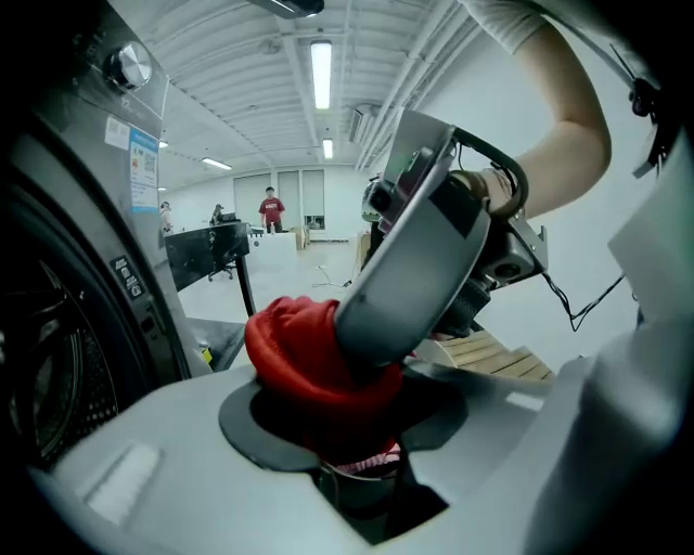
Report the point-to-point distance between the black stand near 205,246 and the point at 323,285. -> around 1.75 m
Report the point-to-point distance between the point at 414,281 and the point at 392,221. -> around 0.09 m
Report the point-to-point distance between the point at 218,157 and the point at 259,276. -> around 3.86 m
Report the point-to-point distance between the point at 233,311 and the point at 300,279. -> around 1.04 m
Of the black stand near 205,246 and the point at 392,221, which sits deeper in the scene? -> the black stand near 205,246
